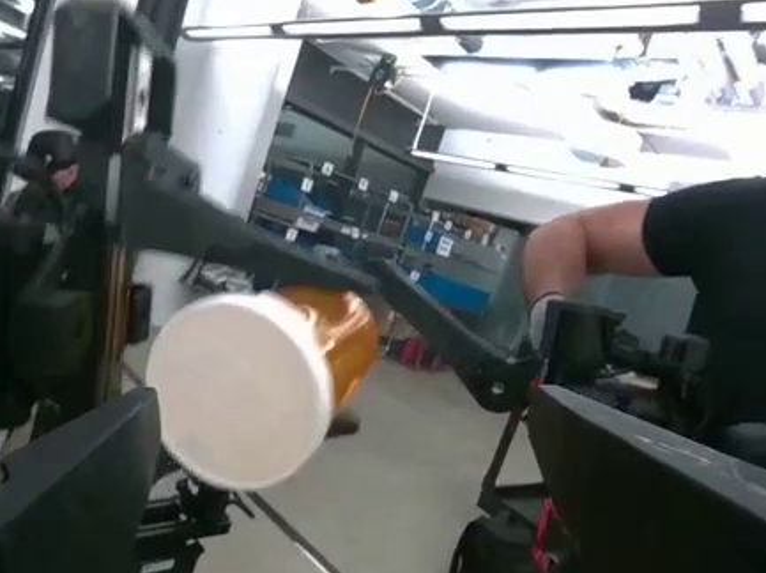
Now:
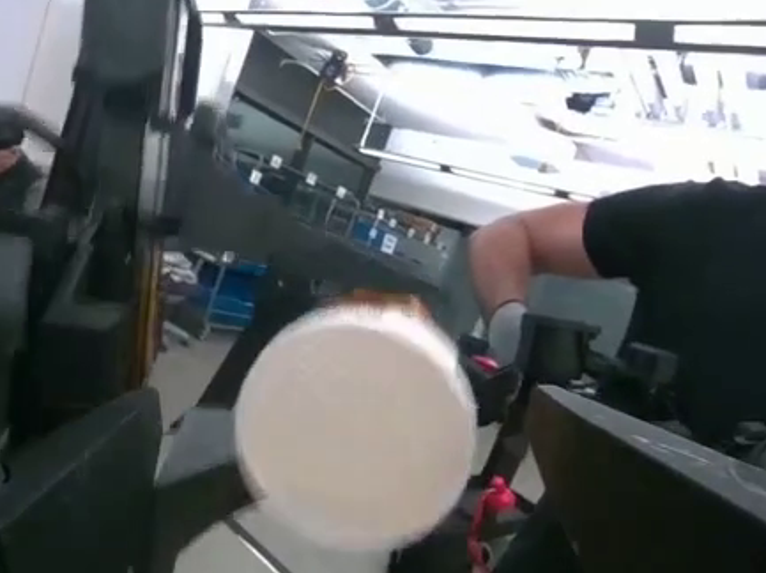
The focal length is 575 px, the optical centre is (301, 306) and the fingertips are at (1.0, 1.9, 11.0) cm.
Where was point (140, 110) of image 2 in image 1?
[101, 138]
